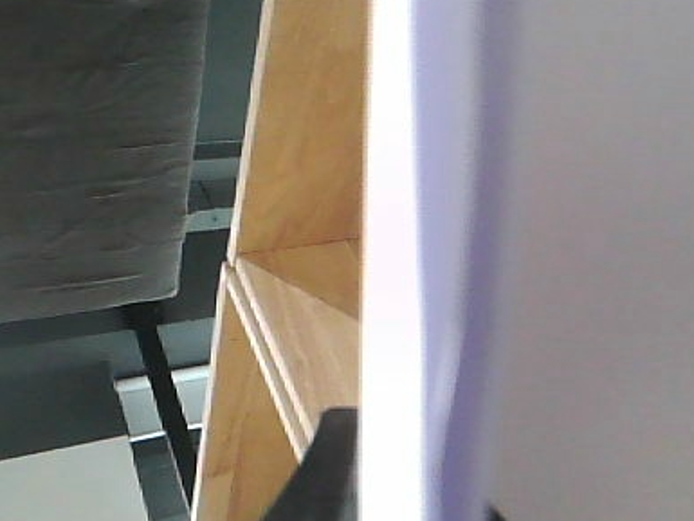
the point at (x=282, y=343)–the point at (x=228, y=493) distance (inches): 10.6
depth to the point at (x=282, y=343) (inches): 23.3
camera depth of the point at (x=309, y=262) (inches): 25.0
